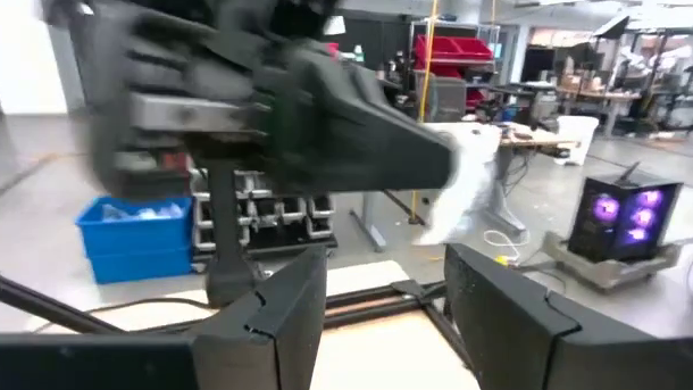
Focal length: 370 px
**Question:** Quick one: how much further out is the point at (x=544, y=185) than the point at (x=327, y=190)? Roughly is fine. Tell me briefly.
**Answer:** About 381 centimetres.

**Question:** Find which of the point at (x=126, y=64) and the point at (x=418, y=76) lies farther from the camera. Tell me briefly.
**Answer:** The point at (x=418, y=76), it's more distant.

**Question:** what depth is the point at (x=71, y=268) at
Roughly is fine. Tell me briefly.
**Answer:** Estimated at 216 centimetres.

**Question:** For the log: distance between the point at (x=418, y=76) and the point at (x=327, y=190)? Roughly is fine. Tell me briefly.
**Answer:** Estimated: 423 centimetres.

**Question:** Tell me the distance between the camera and the point at (x=133, y=326). Roughly is fine. Tell me briefly.
**Answer:** Roughly 66 centimetres from the viewpoint.

